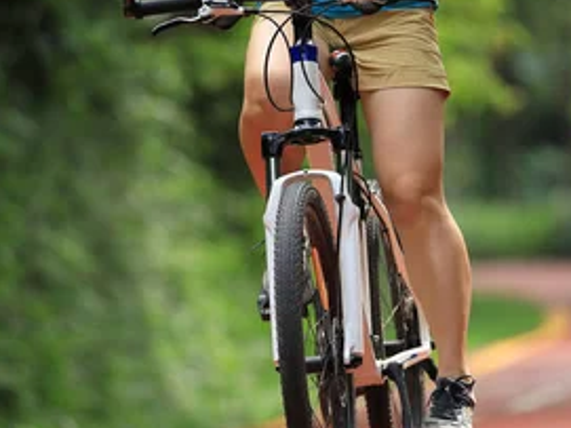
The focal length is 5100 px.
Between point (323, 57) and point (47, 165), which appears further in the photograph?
point (47, 165)

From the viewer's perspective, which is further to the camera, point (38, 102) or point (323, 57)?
point (38, 102)

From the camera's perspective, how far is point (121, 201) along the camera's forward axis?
35.0 metres

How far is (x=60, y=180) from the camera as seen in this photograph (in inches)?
1299

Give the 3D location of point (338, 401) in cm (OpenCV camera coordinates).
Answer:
(15, 53, 1443)

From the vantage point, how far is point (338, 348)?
46.4 ft

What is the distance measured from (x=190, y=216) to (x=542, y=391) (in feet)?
10.6

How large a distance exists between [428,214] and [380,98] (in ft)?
1.44

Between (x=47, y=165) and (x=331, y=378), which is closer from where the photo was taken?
(x=331, y=378)

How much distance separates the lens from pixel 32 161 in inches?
1263

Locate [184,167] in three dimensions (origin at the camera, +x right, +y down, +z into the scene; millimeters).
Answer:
(-772, -354, 38915)

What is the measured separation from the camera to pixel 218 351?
3768cm

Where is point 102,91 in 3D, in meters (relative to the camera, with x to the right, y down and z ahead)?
(-1.23, -0.82, 34.23)

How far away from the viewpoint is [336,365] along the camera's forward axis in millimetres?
14138

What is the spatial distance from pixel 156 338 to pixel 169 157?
3.97m

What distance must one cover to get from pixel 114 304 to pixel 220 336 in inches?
207

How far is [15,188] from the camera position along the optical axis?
31441mm

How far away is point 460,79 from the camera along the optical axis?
190 feet

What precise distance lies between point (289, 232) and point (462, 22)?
138ft

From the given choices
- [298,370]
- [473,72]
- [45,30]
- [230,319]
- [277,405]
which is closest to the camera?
[298,370]

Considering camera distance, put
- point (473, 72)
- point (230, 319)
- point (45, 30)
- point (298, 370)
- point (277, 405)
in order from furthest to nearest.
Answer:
point (473, 72), point (230, 319), point (277, 405), point (45, 30), point (298, 370)

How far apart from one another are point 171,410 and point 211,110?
17221mm

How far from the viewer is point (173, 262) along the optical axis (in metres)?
37.0
